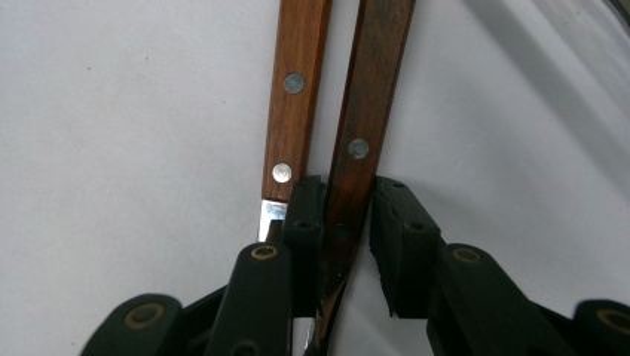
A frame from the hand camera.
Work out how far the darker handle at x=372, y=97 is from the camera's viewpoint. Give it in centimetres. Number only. 8.2
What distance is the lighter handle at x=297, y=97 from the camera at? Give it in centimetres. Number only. 10.1
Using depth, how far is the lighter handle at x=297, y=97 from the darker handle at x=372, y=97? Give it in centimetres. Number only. 2.8
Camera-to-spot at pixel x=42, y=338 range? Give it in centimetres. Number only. 12.2
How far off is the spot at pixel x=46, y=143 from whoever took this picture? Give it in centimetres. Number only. 11.2
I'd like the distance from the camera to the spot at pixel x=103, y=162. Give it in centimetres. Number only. 11.2
